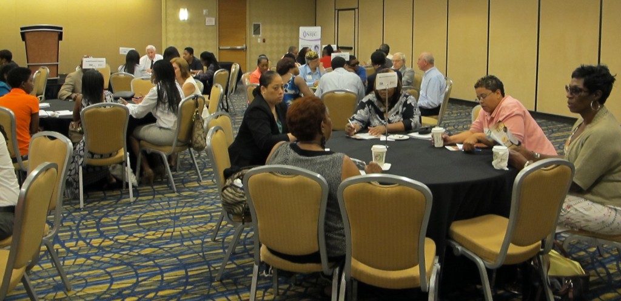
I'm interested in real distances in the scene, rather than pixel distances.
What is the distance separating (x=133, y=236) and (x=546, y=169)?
10.4 ft

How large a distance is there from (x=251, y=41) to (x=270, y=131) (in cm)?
1451

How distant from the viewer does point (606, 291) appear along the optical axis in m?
3.78

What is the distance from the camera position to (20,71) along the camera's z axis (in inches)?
219

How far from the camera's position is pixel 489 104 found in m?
4.38

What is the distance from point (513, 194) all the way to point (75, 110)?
14.1 feet

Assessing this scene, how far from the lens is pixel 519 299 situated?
3646 mm

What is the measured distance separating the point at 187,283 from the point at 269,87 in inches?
58.6

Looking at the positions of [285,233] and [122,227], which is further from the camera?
[122,227]

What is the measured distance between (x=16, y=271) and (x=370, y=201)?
5.39 feet

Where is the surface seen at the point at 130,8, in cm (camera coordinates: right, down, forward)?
(-482, -380, 1683)

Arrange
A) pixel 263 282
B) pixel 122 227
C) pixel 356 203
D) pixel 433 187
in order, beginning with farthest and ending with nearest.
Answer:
pixel 122 227, pixel 263 282, pixel 433 187, pixel 356 203

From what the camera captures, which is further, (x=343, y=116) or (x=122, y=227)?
(x=343, y=116)

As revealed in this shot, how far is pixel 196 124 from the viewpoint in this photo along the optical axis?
240 inches

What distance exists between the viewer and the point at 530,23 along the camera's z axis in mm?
11234

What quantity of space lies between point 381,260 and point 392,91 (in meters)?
2.52

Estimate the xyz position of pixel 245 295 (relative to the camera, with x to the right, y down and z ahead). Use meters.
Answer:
(-0.39, 0.87, 3.76)

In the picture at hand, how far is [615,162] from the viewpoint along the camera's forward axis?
3.53 metres

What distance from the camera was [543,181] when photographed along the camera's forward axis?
117 inches

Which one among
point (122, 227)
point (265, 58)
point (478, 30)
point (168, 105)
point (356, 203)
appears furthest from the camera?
point (478, 30)

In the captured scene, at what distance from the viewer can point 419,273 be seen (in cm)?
287

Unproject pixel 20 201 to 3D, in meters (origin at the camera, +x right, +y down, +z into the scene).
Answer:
(-1.22, 0.21, 2.64)

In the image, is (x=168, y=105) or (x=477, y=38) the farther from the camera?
(x=477, y=38)
